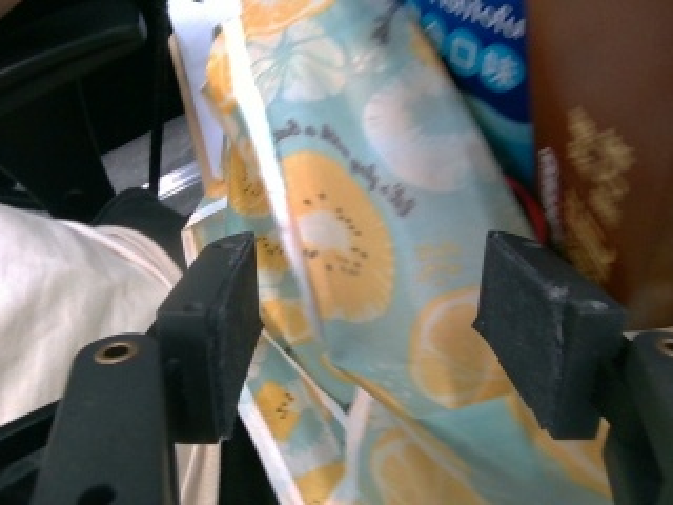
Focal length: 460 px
Query: How far away from the viewer does the surface at (522, 377) sit? [cm] Number only.
Result: 8.3
Query: How far away from the viewer does the surface at (36, 322) sit? [cm] Number only.
Result: 19.9
Query: How far away from the viewer does the surface at (110, 221) sit? [cm] Number only.
Result: 36.9
